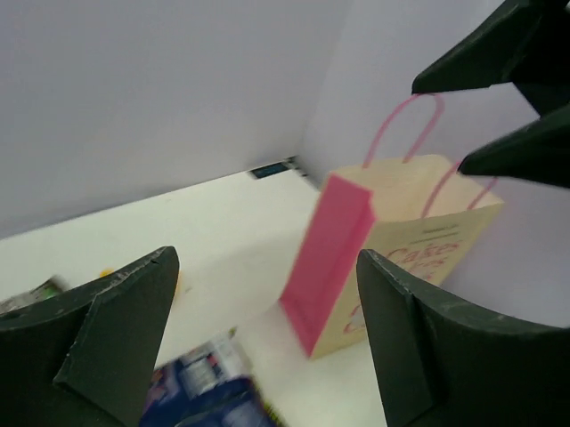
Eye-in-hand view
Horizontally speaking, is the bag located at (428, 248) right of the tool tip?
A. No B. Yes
B
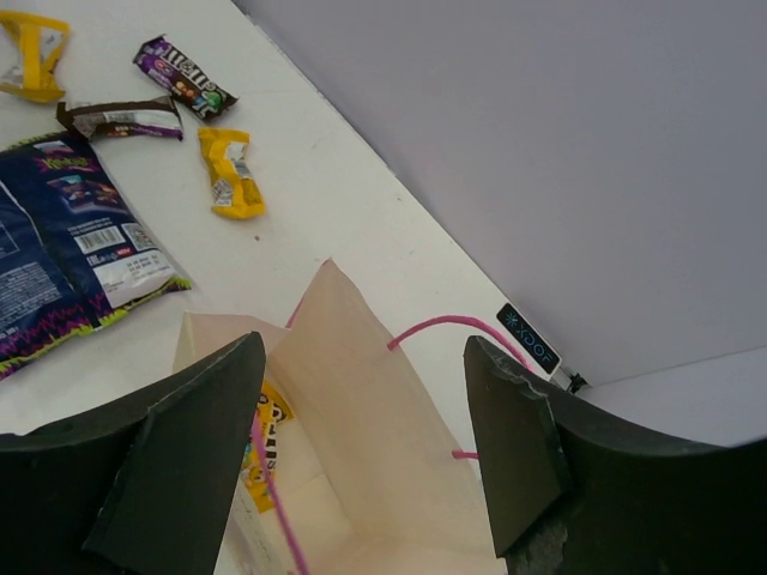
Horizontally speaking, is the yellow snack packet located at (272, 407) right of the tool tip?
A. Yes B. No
B
